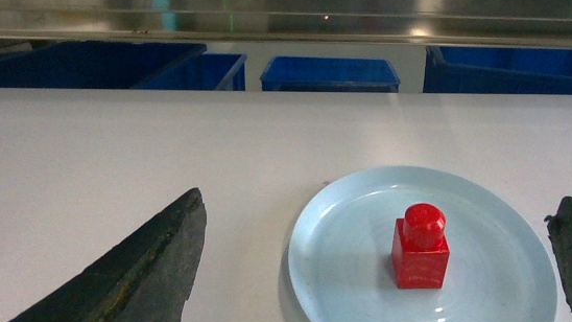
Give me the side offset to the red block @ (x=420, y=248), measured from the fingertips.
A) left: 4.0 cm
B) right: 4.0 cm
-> B
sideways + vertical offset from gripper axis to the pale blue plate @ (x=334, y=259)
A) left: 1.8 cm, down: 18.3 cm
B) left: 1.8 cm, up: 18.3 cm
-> A
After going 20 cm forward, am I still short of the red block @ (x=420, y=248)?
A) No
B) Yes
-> A
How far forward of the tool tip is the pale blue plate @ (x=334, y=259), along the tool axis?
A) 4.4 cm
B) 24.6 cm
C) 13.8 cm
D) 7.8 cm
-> C
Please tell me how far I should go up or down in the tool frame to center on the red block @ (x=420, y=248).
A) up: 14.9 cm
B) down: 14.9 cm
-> B
